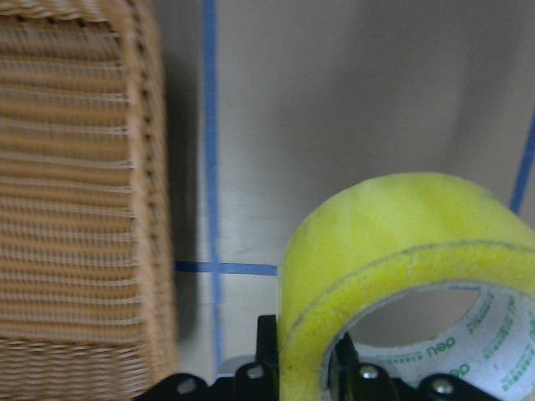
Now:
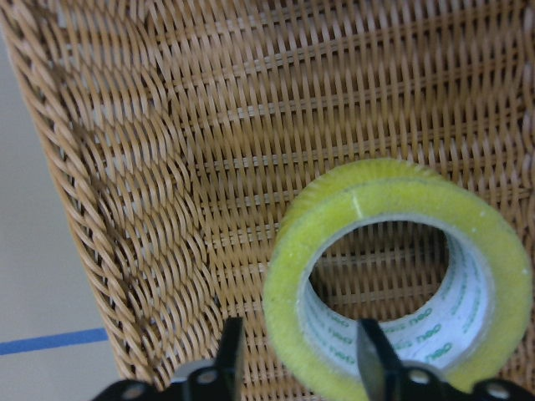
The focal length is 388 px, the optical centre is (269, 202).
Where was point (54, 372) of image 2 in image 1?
out of view
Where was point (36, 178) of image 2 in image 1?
out of view
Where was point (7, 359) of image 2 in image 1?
out of view
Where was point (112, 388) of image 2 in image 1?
on the gripper
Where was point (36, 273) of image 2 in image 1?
out of view
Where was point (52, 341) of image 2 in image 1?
out of view
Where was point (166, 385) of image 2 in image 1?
on the gripper
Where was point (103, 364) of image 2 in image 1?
out of view
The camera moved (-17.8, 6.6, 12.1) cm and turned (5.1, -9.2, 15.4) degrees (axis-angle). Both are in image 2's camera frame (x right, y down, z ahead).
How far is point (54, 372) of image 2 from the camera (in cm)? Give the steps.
Match in image 1: out of view, so can't triangulate
Depth ≈ 30.1 cm
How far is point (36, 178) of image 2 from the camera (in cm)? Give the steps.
Match in image 1: out of view, so can't triangulate
Depth ≈ 25.5 cm
